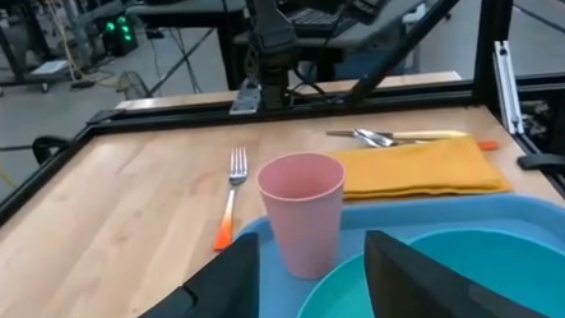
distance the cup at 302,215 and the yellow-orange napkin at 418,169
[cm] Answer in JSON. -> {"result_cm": 24.6}
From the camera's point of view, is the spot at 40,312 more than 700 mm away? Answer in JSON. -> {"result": false}
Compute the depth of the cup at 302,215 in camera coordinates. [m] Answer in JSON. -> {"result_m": 0.364}
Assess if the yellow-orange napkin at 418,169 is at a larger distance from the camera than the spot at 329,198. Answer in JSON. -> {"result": true}
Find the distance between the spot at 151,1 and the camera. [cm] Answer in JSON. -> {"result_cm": 129.9}
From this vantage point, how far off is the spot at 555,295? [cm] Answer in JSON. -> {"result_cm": 29.8}
